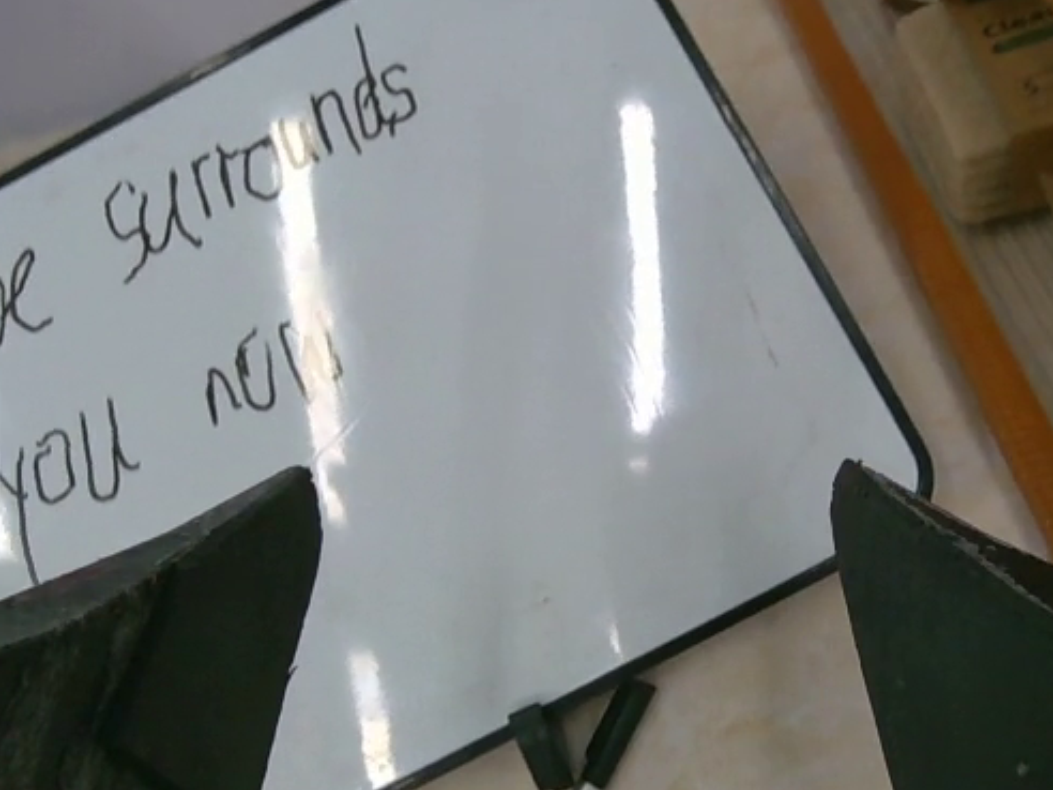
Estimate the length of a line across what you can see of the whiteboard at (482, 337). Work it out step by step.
Actual size ≈ 32.6 cm
Edge pixels: (41, 579), (770, 180)
Size in pixels = √((770 - 41)² + (579 - 180)²) = 831 px
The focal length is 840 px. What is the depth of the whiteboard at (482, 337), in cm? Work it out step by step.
Distance from the camera = focal length · actual size / size in pixels = 840 · 32.6 / 831 = 33.0 cm
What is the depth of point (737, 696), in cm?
32.5
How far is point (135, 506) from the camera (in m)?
0.331
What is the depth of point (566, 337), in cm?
32.6
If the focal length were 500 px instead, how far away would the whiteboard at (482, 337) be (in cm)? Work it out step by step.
Distance from the camera = focal length · actual size / size in pixels = 500 · 32.6 / 831 = 19.6 cm
